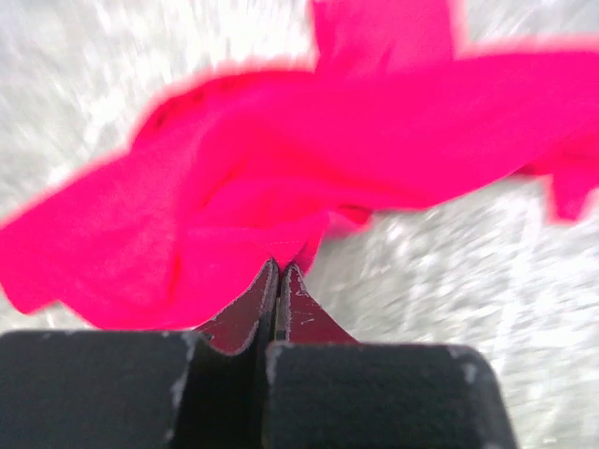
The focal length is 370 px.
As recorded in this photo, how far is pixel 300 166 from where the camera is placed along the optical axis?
29.5cm

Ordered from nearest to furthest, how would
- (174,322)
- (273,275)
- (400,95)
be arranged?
(273,275), (174,322), (400,95)

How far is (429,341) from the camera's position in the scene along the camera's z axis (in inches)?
13.51

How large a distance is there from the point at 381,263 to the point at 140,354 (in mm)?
319

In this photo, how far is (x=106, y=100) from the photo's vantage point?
0.974 ft

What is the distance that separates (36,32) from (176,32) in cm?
10.7

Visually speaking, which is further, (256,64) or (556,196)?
(556,196)

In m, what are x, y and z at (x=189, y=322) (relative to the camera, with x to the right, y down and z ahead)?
(-0.078, 0.068, 0.262)

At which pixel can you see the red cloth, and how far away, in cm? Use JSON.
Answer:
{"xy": [328, 159], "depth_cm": 29.6}

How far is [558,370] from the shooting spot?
37.1 cm

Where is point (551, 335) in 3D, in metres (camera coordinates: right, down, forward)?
(0.261, 0.112, 0.373)

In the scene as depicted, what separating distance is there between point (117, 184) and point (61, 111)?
8.8 centimetres

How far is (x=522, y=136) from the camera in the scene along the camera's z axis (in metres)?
0.32

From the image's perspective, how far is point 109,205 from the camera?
0.26m

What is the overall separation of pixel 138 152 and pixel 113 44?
4.30 inches

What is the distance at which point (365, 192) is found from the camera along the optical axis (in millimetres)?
317

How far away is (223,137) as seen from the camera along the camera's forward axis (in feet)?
0.90

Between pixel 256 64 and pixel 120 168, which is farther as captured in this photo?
pixel 256 64
